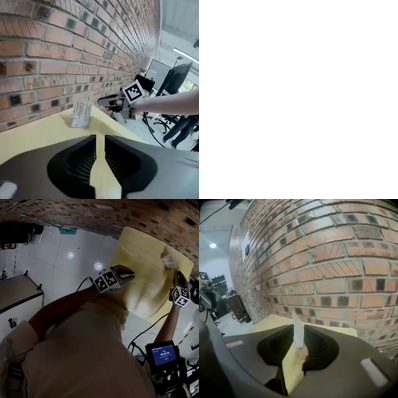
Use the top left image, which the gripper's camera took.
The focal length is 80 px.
<question>how wide the card @ x=81, y=115 is? (Unit: mm)</question>
<answer>84 millimeters</answer>
<question>camera to the card @ x=81, y=115 distance pls
(Unit: mm)</question>
<answer>399 millimeters</answer>
